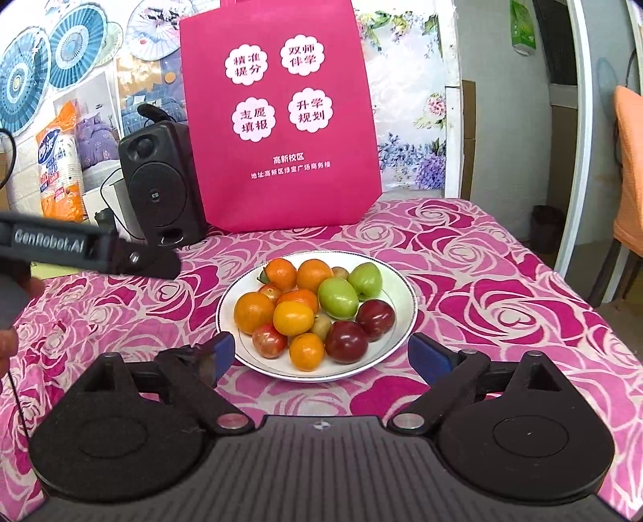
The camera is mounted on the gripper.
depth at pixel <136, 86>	45.1 centimeters.
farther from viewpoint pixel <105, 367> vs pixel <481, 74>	Pixel <481, 74>.
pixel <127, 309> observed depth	34.5 centimeters.
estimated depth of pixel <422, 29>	44.3 centimeters.
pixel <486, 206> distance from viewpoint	166.2 centimeters.
